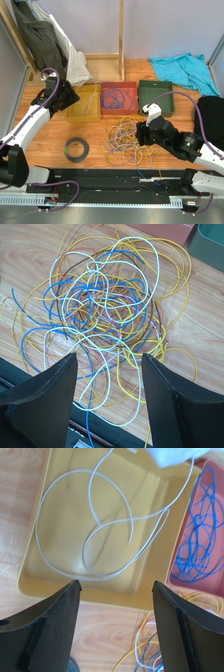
Operator: How far off are the gripper fingertips from the yellow tray at <64, 545>, in centimetres? A rough figure will do.
Robot: Approximately 14 cm.
